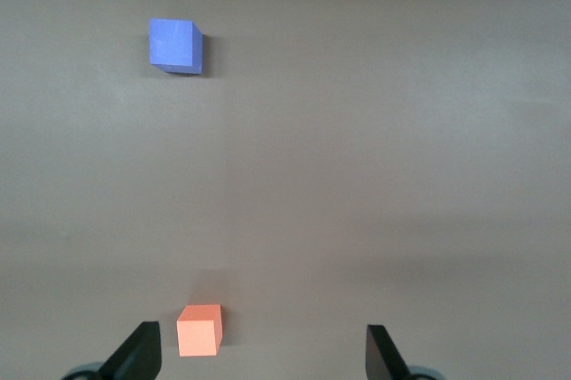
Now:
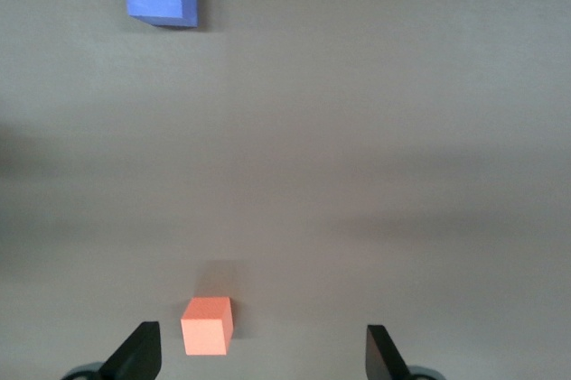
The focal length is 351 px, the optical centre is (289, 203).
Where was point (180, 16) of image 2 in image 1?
[190, 65]
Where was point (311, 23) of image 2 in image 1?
[291, 72]
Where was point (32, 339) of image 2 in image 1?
[31, 349]
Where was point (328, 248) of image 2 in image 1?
[308, 258]
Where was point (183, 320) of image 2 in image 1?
[179, 322]
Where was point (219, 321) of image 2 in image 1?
[212, 323]
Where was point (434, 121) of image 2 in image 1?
[391, 149]
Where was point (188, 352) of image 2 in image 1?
[181, 353]
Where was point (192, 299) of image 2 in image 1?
[185, 306]
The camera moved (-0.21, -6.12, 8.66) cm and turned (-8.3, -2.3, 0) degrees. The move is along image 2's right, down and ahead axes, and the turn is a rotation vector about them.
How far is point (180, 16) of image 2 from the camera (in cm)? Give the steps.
Match in image 1: (190, 65)
Lens distortion: small
Without the rotation = (190, 65) rotated by (8.3, 2.3, 0) degrees = (199, 4)
Shift in x = 199 - 180 = 19 px
Pixels from centre = 199 - 289 = -90 px
Depth = (focal length * move right - pixels from centre * move ahead) / shift = (351 * (-0.21) - (-90) * 8.66) / 19 = (-73.71 - (-779.4)) / 19 = 705.69 / 19 = 37.1 cm
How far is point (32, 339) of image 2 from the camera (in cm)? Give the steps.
Match in image 1: (31, 349)
Lens distortion: small
Without the rotation = (31, 349) rotated by (8.3, 2.3, 0) degrees = (63, 289)
Shift in y = 289 - 339 = -50 px
Pixels from centre = 289 - 203 = 86 px
Depth = (focal length * move down - pixels from centre * move ahead) / shift = (351 * (-6.12) - 86 * 8.66) / (-50) = (-2148.12 - 744.76) / (-50) = -2892.88 / (-50) = 57.9 cm
